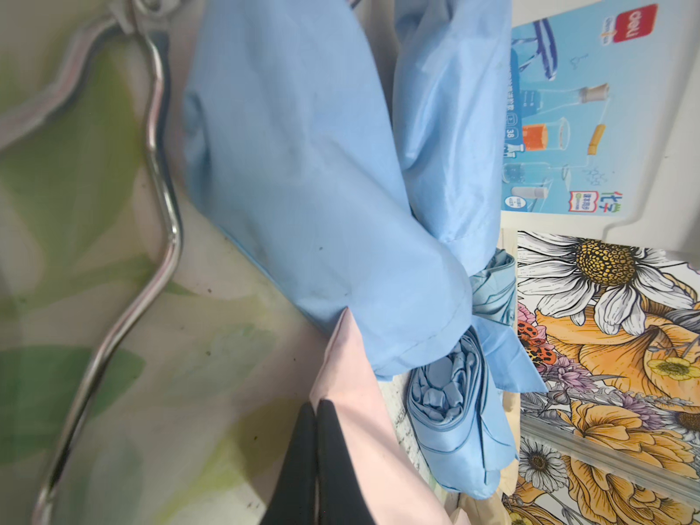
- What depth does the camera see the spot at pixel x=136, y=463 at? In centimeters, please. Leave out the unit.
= 7.1
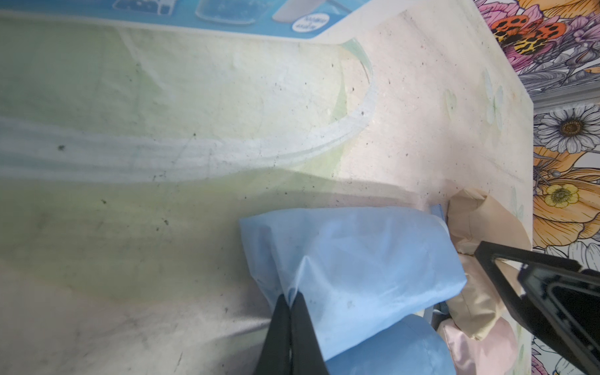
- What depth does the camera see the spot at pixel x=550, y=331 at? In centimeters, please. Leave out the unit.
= 19.4
